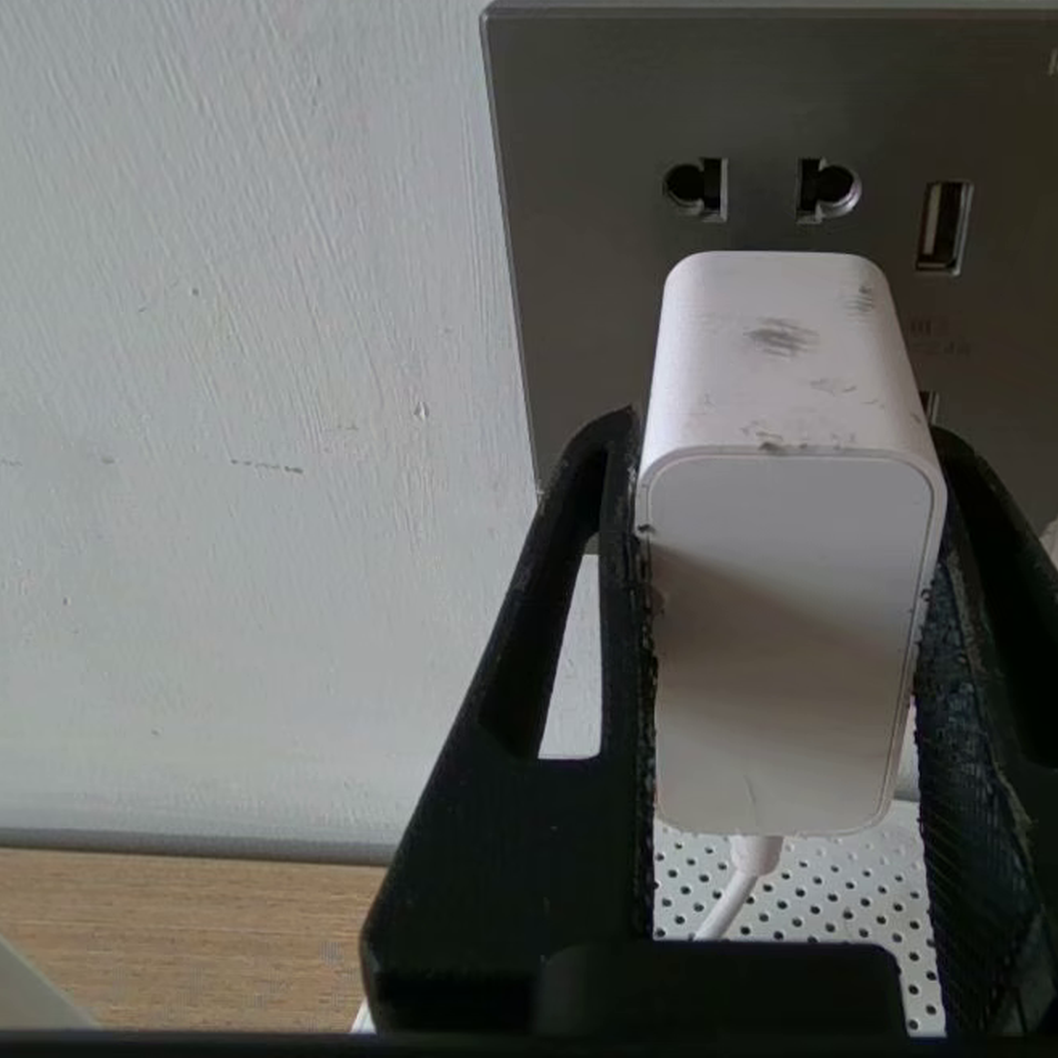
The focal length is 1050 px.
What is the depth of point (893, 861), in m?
0.220
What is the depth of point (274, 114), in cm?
13.9
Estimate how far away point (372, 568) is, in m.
0.190
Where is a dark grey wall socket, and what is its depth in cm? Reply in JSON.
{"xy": [838, 94], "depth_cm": 12.5}
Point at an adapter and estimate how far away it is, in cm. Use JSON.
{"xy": [793, 544], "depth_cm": 10.3}
